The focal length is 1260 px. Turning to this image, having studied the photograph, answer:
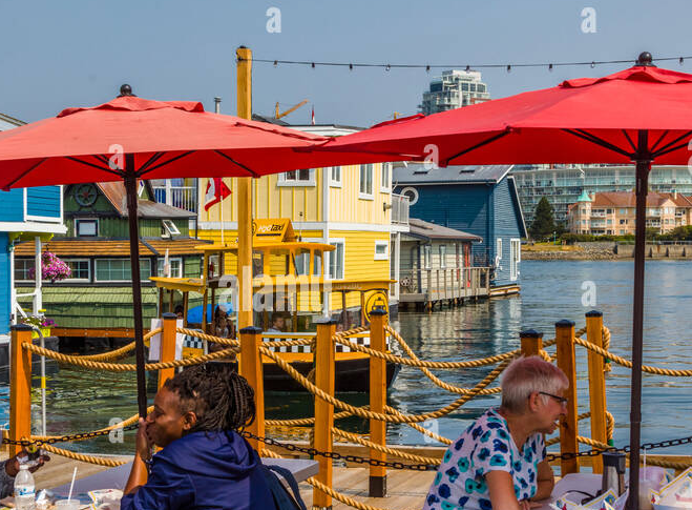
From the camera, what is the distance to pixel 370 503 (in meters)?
8.65

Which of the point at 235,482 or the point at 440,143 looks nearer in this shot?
the point at 235,482

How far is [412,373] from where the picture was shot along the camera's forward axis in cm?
3508

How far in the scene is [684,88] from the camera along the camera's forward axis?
436 cm

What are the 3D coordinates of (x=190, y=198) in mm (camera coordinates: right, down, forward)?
(-5282, -1923, 42731)

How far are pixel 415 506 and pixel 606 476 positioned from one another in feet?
12.8

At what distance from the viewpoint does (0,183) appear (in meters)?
6.22

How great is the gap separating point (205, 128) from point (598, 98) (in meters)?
1.61

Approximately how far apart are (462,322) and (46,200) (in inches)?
1084

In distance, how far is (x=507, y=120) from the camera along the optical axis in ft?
13.3

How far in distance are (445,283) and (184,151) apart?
5607cm

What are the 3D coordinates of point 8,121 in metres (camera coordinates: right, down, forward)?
(-8.11, -3.21, 30.17)

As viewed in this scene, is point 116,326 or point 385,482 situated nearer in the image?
point 385,482

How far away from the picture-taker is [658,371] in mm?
8361

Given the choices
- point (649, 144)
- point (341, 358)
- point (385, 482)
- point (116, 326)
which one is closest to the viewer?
point (649, 144)

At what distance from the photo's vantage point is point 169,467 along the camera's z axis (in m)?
4.03

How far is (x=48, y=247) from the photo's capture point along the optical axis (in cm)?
4070

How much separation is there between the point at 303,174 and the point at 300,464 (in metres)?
32.3

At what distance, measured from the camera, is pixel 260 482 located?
13.7ft

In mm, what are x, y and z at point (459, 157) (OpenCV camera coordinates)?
(471, -405, 5331)

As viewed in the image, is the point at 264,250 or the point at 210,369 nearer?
the point at 210,369

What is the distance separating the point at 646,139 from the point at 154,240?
3603cm

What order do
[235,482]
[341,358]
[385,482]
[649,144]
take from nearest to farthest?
[235,482]
[649,144]
[385,482]
[341,358]
